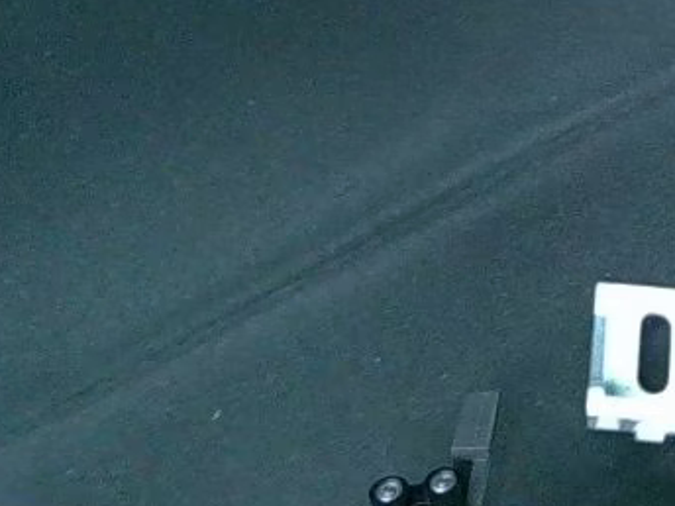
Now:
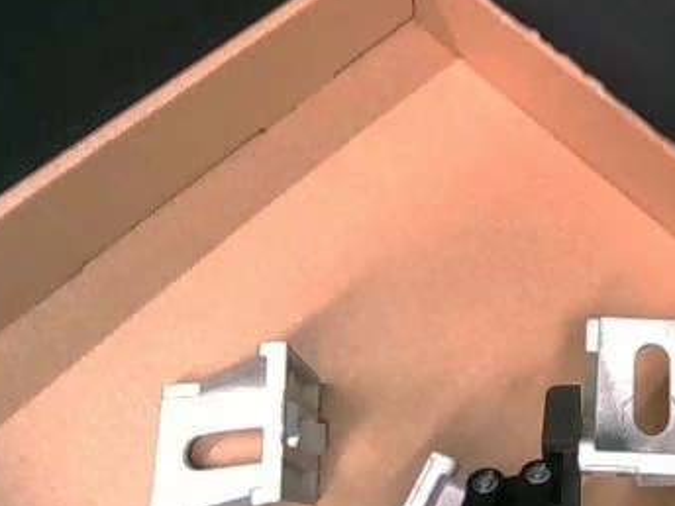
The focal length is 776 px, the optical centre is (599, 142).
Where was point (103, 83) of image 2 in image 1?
out of view
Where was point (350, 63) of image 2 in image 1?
out of view
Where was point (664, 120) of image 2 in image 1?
out of view
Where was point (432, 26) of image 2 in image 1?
out of view
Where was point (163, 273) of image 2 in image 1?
out of view
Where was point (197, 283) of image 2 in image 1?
out of view
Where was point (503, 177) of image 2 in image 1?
out of view
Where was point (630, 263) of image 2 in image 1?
out of view
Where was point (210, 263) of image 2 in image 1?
out of view
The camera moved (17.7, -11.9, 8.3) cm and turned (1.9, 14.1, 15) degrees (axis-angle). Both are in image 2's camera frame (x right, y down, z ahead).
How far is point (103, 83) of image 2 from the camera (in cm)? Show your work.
Match in image 1: out of view, so can't triangulate
Depth by eye: about 24.9 cm
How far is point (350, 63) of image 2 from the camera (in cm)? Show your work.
Match in image 1: out of view, so can't triangulate
Depth by eye: about 26.3 cm
